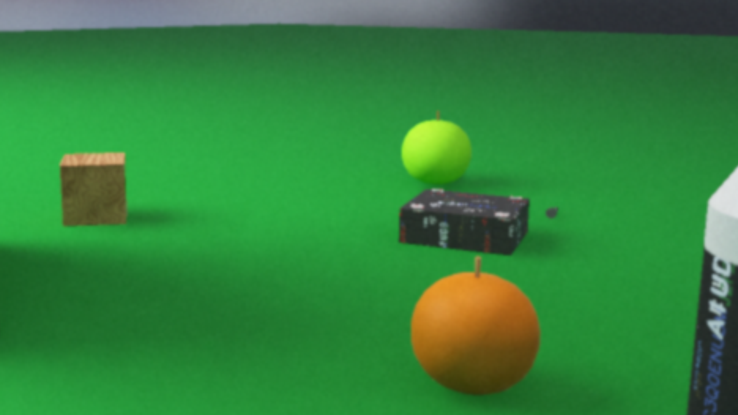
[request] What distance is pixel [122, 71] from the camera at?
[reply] approximately 2.270 m
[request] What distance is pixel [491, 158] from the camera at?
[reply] approximately 1.100 m
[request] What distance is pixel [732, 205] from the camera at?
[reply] approximately 0.332 m
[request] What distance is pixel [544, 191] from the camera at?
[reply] approximately 0.918 m
